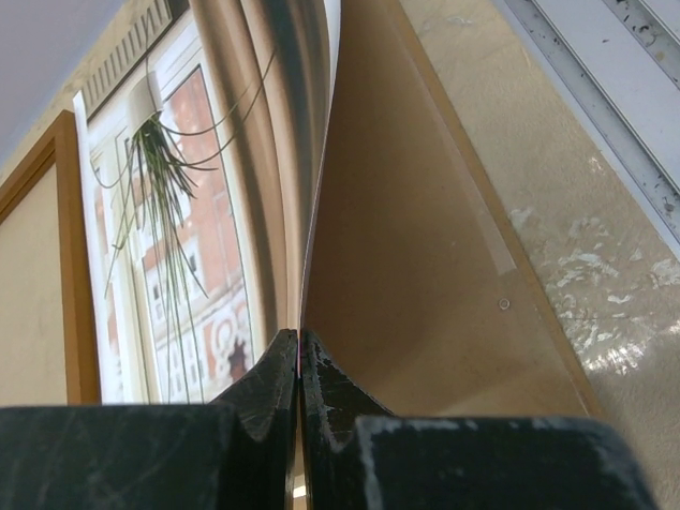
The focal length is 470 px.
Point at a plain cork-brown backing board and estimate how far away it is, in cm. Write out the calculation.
Pixel: (414, 284)
Edge pixels: (309, 287), (495, 195)
Apparent span = sqrt((495 - 309)^2 + (287 - 195)^2) = 208 px
Real span: about 10.0 cm
Depth = focal length * real span / apparent span = 470 * 10.0 / 208 = 22.6 cm
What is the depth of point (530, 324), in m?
0.176
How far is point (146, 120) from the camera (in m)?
0.377
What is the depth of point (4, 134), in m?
0.571
